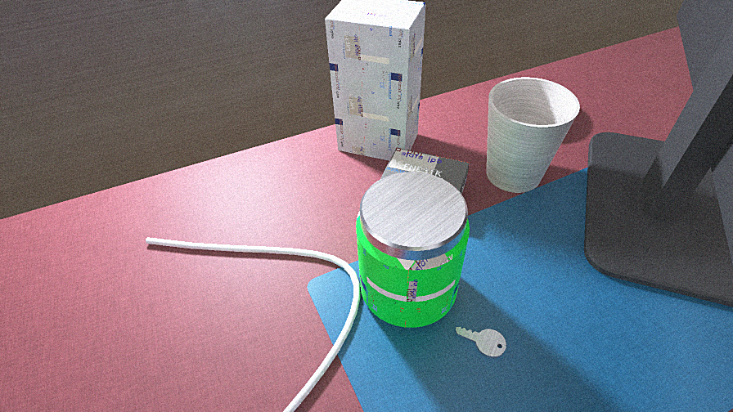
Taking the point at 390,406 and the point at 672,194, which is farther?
the point at 672,194

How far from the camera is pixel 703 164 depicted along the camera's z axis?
40.1cm

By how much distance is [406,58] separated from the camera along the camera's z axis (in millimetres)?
444

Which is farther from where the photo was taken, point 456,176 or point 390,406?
point 456,176

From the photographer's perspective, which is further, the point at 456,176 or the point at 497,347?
the point at 456,176

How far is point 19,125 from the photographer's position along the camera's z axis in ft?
2.071

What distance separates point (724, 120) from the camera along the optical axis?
36.9 centimetres

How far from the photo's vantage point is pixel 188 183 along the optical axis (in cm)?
53.2

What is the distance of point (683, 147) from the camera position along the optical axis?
40.5cm

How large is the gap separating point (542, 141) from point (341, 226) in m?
0.218

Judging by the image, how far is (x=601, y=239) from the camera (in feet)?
1.448

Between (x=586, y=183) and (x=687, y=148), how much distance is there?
0.118 meters

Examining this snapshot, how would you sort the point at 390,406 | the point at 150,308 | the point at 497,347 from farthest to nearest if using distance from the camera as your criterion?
1. the point at 150,308
2. the point at 497,347
3. the point at 390,406

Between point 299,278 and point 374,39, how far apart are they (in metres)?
0.242

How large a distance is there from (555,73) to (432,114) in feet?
0.698

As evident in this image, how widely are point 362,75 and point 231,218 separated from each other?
8.15 inches

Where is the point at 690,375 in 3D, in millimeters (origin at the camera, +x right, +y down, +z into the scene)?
(256, 134, 358)

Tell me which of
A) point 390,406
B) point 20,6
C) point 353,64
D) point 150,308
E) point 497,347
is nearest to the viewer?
point 390,406

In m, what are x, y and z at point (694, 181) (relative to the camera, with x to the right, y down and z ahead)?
(0.301, -0.022, 0.416)

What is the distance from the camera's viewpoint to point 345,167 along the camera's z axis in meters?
0.543

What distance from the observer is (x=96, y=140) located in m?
0.689

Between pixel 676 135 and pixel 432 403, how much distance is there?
337mm

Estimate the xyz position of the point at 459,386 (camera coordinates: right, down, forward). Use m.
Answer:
(0.073, 0.143, 0.358)
